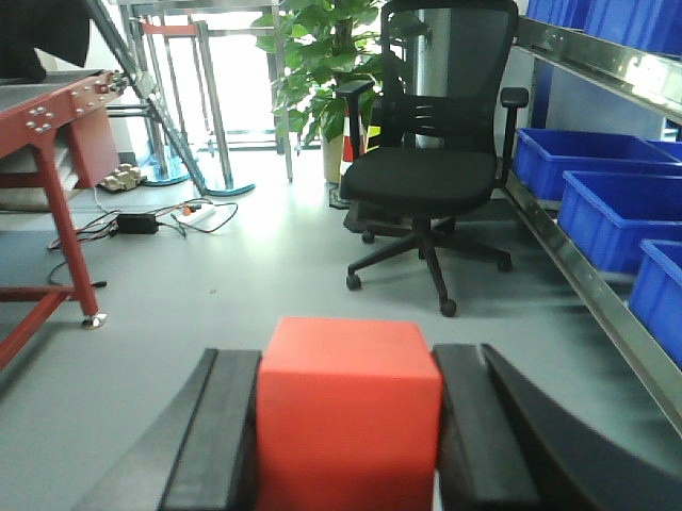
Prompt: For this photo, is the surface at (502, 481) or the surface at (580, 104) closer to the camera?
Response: the surface at (502, 481)

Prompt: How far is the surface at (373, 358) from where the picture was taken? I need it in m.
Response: 0.09 m

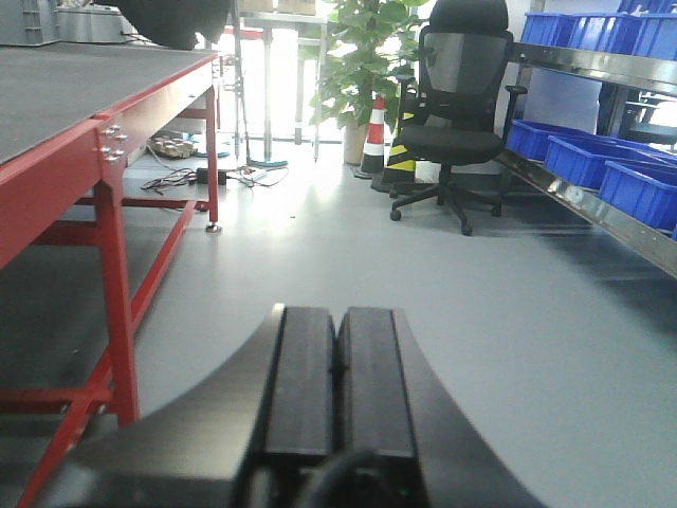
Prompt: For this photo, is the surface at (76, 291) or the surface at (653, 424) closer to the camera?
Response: the surface at (653, 424)

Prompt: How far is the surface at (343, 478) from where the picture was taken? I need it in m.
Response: 0.07 m

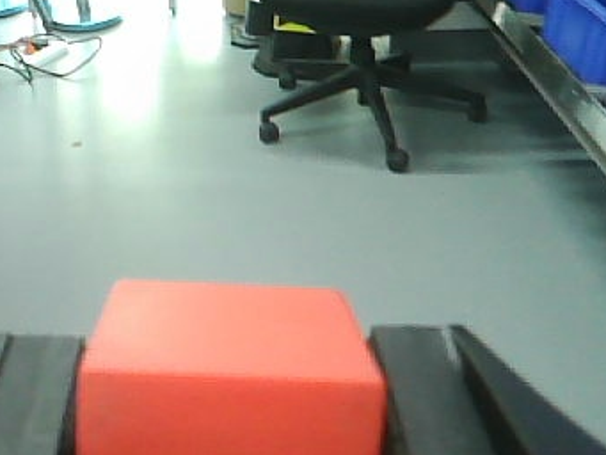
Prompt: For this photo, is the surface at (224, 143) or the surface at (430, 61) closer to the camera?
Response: the surface at (224, 143)

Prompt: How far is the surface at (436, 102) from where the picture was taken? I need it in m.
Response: 2.61 m

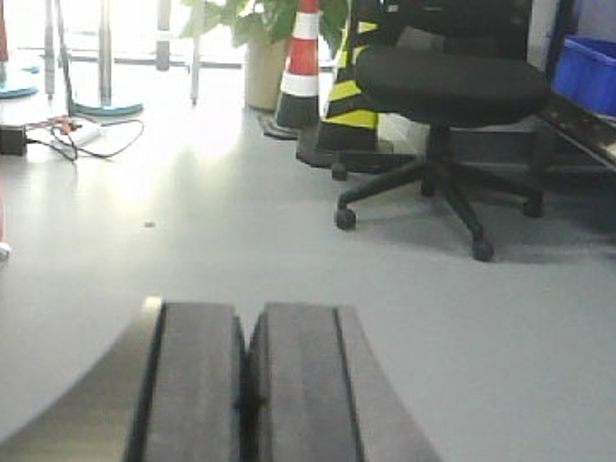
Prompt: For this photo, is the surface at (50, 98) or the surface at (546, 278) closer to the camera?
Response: the surface at (546, 278)

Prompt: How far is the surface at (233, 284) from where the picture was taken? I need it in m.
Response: 1.97 m

